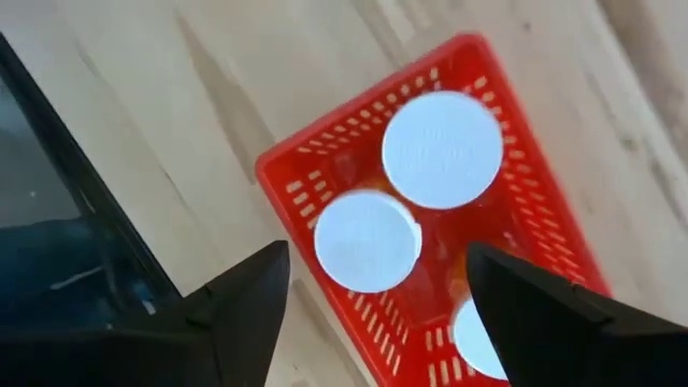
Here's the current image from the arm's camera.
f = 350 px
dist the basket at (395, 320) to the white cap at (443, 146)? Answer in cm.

12.3 cm

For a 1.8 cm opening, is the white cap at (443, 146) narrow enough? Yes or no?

No

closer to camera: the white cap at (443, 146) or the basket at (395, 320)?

The white cap

